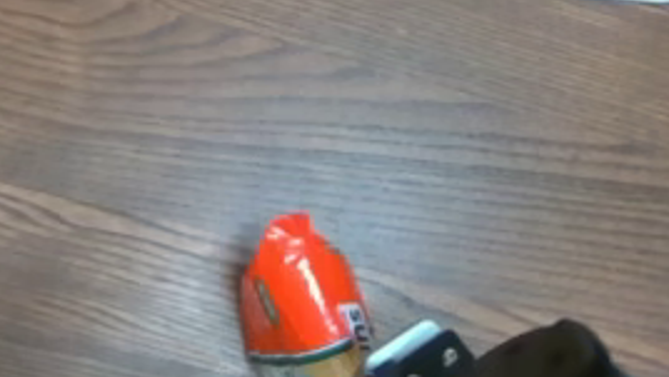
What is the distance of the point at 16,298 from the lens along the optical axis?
0.421m

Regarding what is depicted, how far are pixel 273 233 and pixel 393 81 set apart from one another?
0.136m

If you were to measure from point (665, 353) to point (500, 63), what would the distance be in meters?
0.202

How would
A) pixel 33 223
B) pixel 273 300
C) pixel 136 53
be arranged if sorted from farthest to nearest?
1. pixel 136 53
2. pixel 33 223
3. pixel 273 300

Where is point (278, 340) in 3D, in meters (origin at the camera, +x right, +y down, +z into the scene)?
(-0.028, 0.074, 0.402)

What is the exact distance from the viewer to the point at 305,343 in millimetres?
397

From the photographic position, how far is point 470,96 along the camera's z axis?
1.646ft

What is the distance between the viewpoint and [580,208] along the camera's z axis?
505 mm

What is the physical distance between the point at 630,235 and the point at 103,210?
31.7 cm

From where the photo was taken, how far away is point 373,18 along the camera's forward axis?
0.496m

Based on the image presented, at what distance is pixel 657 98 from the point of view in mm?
532

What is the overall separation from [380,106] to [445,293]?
116 millimetres

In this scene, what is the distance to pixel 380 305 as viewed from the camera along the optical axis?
0.466 meters

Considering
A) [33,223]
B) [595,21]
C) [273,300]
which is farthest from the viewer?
[595,21]

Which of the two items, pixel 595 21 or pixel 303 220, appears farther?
pixel 595 21

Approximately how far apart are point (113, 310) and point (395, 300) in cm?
15.7

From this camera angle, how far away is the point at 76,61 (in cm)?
44.9

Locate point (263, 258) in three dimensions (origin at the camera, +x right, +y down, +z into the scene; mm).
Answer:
(-36, 35, 410)

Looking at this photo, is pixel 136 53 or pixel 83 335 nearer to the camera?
pixel 83 335

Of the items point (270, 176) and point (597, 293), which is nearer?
point (270, 176)

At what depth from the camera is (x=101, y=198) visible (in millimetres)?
440

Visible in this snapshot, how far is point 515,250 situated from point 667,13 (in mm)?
201

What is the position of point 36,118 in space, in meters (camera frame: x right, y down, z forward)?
(-0.165, -0.039, 0.439)
